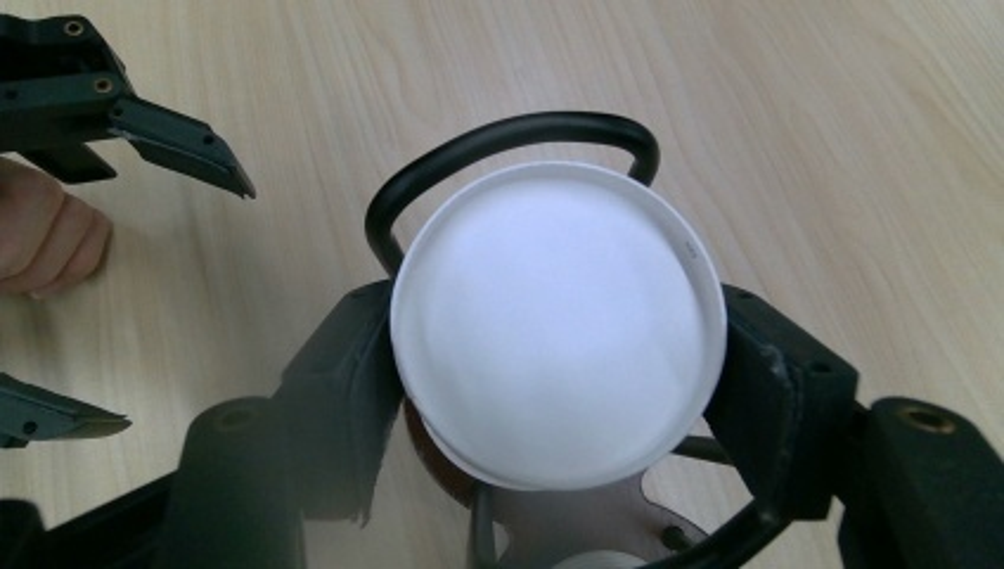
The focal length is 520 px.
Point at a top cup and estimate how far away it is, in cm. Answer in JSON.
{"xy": [557, 323], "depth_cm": 8.0}
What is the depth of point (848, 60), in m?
0.257
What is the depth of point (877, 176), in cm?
24.2
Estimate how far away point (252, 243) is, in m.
0.234
